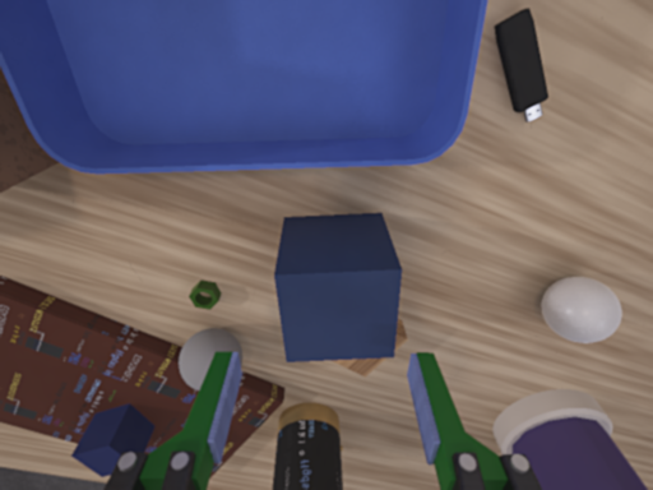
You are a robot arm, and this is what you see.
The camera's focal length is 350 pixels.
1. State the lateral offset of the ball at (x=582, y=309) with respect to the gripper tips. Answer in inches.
right by 5.7 inches
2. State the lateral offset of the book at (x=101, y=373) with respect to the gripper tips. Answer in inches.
left by 6.2 inches
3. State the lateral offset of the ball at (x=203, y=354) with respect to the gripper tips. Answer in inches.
left by 2.9 inches
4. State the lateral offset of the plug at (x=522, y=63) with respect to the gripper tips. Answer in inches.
right by 3.5 inches
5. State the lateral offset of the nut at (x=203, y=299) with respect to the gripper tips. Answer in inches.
left by 3.1 inches
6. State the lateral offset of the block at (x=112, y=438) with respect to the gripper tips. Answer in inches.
left by 5.8 inches
